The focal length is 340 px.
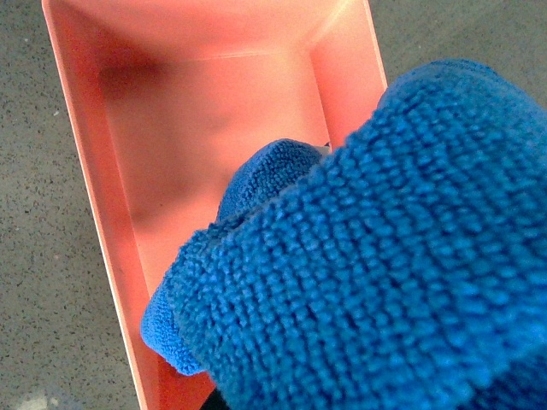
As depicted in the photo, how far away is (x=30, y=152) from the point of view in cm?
30.0

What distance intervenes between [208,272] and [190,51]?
324 millimetres

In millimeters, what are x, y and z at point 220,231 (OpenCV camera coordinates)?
(-12, 5, 75)

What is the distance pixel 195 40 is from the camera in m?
0.31

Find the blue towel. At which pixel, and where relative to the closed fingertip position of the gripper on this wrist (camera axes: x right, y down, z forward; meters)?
(367,273), offset (0.007, -0.012, -0.047)

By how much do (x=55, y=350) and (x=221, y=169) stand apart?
221 millimetres

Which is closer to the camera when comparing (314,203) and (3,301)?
(314,203)

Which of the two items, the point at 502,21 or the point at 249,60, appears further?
the point at 502,21

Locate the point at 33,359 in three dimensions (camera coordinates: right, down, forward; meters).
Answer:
(-0.205, 0.128, 0.288)

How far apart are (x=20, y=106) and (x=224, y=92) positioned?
0.19 m

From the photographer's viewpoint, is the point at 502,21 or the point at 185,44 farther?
the point at 502,21

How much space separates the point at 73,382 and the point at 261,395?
1.046 feet

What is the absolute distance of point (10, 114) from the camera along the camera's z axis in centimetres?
29.8

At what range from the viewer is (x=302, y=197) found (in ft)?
0.20

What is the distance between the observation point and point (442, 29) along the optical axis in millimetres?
459

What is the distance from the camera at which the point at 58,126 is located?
309mm

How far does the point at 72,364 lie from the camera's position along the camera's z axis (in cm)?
29.6

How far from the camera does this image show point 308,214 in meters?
0.06

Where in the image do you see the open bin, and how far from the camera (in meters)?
[206,102], 0.352 meters
